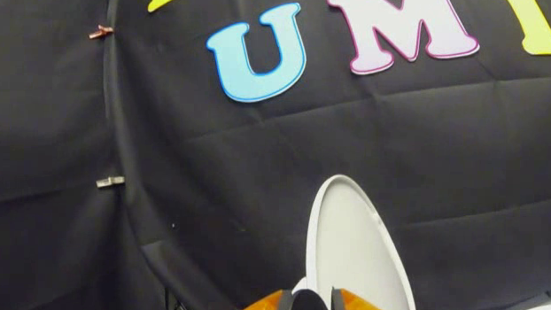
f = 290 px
Q1. farther from camera: the surface at column 202, row 128 or the black cloth wall at column 449, row 150?
A1. the surface at column 202, row 128

Q2. farther from camera: the surface at column 411, row 34 or the surface at column 221, row 16?
A2. the surface at column 221, row 16

Q3. farther from camera: the surface at column 110, row 3 or the surface at column 547, row 209?
A3. the surface at column 110, row 3

Q4. Does the gap between the lens and the surface at column 419, row 254 exceed 90 cm?
A4. no

Q5. Can you tell how far the surface at column 463, row 176 is from the camera?
A5. 61.3 cm

Q6. Using depth, how far is the black cloth wall at column 449, row 150 from the surface at column 463, row 176?
A6. 8.7 cm

